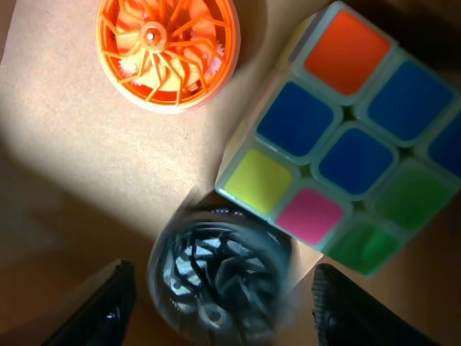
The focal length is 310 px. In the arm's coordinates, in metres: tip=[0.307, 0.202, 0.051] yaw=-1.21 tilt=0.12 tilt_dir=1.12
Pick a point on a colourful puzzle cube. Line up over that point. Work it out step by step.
Colourful puzzle cube: pixel (362, 142)
Where the gripper would land: (228, 237)
Gap right in the picture ≈ 0.039 m
Gap up in the picture ≈ 0.043 m
Picture right, in the arm's axes = (cos(yaw), sin(yaw)) = (cos(-1.21), sin(-1.21)) = (0.353, -0.936)
Picture up, in the arm's axes = (-sin(yaw), cos(yaw)) = (0.936, 0.353)
Move = gap right · picture right + gap up · picture up = 0.039 · (0.353, -0.936) + 0.043 · (0.936, 0.353) = (0.054, -0.021) m
Target = tip + move = (0.307, 0.202) + (0.054, -0.021) = (0.361, 0.181) m
Length of the move = √(0.054² + (-0.021)²) = 0.058 m
Lined up before moving (within 0.02 m)? 0.058 ≥ 0.02, so no
